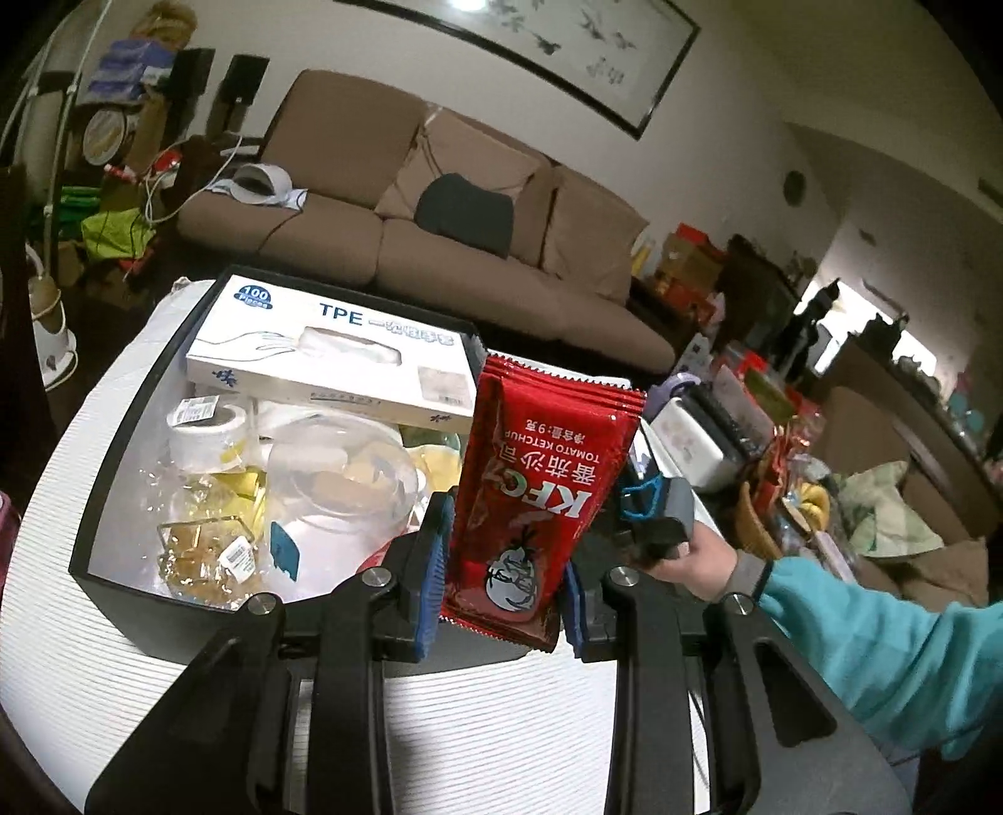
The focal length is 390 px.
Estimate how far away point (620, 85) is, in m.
1.430
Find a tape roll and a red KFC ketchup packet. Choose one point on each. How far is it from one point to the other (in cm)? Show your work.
Tape roll: at (210, 445), depth ≈ 18.5 cm
Red KFC ketchup packet: at (548, 445), depth ≈ 7.9 cm
Offset across the image ≈ 18.3 cm
Depth offset = 18.5 − 7.9 = 10.6 cm
Distance = √(offset across the image² + depth offset²) = √(18.3² + 10.6²) = 21.1 cm
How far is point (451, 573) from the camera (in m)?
0.096
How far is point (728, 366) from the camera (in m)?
0.689
